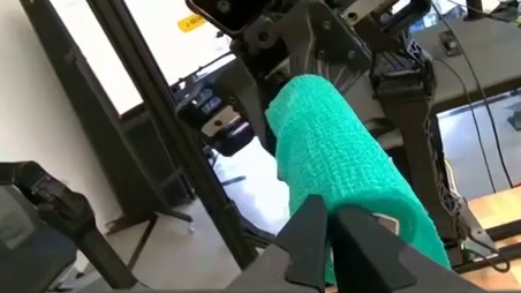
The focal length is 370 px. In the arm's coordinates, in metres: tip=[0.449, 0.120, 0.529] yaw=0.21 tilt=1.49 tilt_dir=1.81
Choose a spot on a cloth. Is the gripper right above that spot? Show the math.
Cloth: at (335, 164)
Where the gripper would land: (330, 210)
Offset right in the picture ~ 0.006 m
Offset up in the picture ~ 0.007 m
Picture right, in the arm's axes = (cos(yaw), sin(yaw)) = (cos(0.21), sin(0.21)) = (0.978, 0.208)
Picture up, in the arm's axes = (-sin(yaw), cos(yaw)) = (-0.208, 0.978)
Move = offset right * picture right + offset up * picture up = 0.006 * (0.978, 0.208) + 0.007 * (-0.208, 0.978) = (0.004, 0.008) m
Target = tip + move = (0.449, 0.120) + (0.004, 0.008) = (0.453, 0.128) m
Distance to move = sqrt(0.004**2 + 0.008**2) = 0.009 m
Lined up (within 0.02 m)? 0.009 < 0.02, so yes
